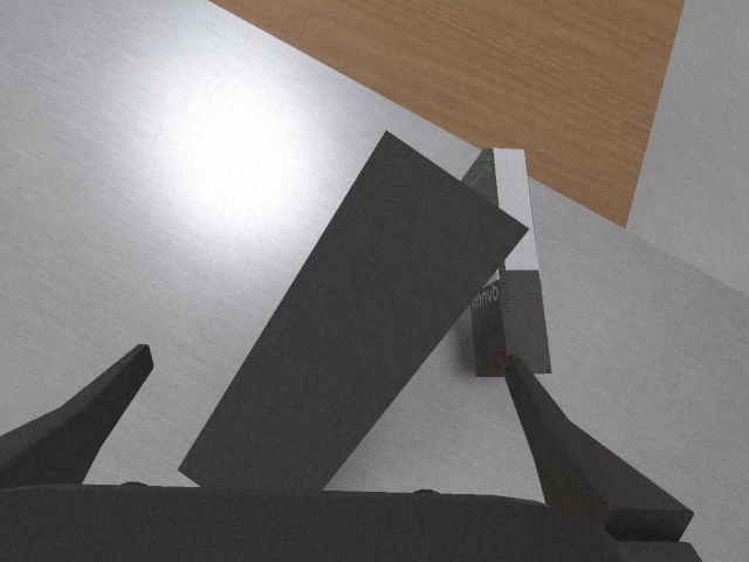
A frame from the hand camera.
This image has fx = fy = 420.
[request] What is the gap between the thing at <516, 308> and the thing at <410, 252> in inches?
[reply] 0.6 inches
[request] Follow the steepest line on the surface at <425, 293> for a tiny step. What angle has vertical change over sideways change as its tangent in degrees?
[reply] 33 deg
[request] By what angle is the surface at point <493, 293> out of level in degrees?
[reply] 89 deg
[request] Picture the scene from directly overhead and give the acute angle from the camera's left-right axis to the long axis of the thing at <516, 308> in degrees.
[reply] 88 deg
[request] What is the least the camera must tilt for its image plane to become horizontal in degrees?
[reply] 15 deg
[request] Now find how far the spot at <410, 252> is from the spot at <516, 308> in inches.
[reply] 3.2 inches
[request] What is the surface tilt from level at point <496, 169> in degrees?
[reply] 0 deg
